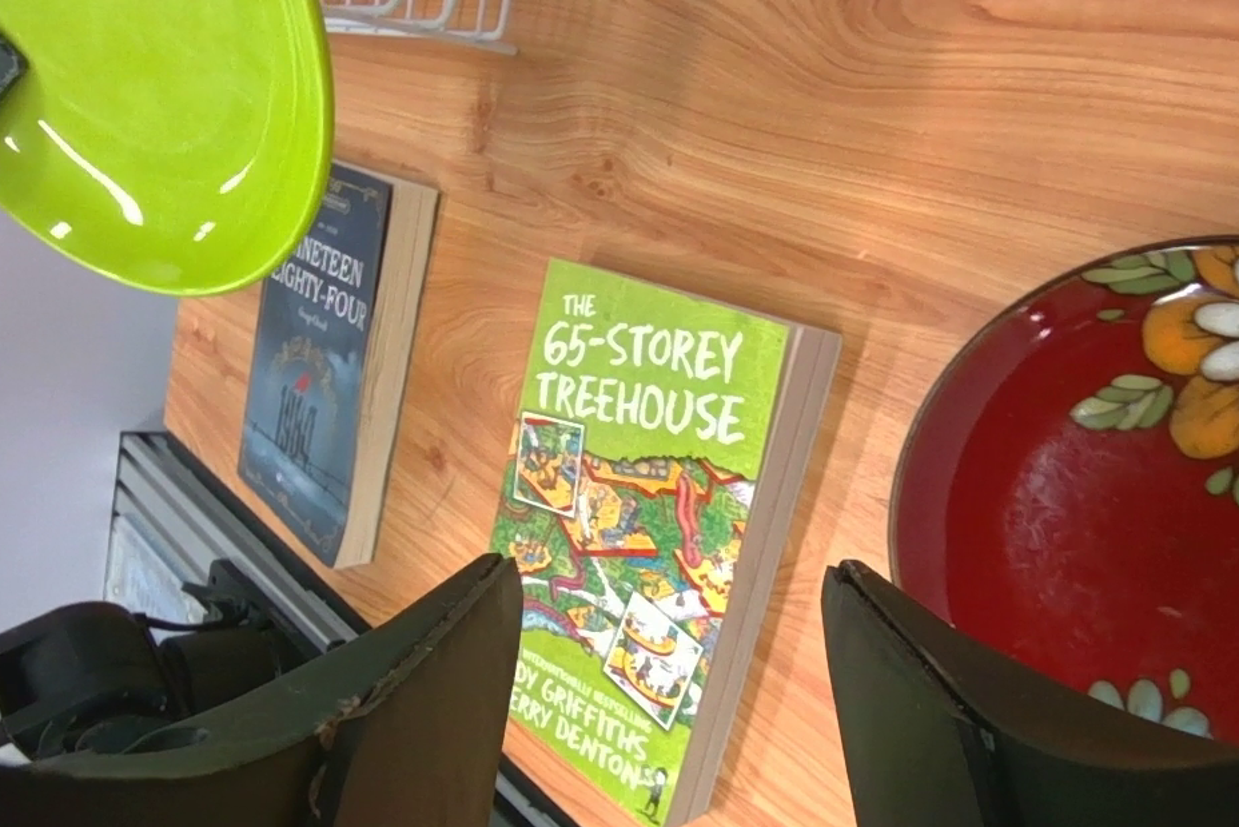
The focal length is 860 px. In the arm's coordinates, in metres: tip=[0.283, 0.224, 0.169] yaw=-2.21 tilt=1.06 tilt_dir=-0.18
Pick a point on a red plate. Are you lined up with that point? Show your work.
Red plate: pixel (1230, 521)
Going straight down, the gripper lands at: (965, 535)
Gap right in the image ≈ 0.067 m
Gap up in the image ≈ 0.005 m
Image right, in the arm's axes = (cos(yaw), sin(yaw)) = (cos(-2.21), sin(-2.21)) = (-0.597, -0.803)
Image up, in the arm's axes = (-sin(yaw), cos(yaw)) = (0.803, -0.597)
Move = gap right × image right + gap up × image up = 0.067 × (-0.597, -0.803) + 0.005 × (0.803, -0.597) = (-0.036, -0.057) m
Goal = tip + move = (0.283, 0.224) + (-0.036, -0.057) = (0.247, 0.167) m
Length of the move = √((-0.036)² + (-0.057)²) = 0.067 m
Lined up (within 0.02 m)? 0.067 ≥ 0.02, so no
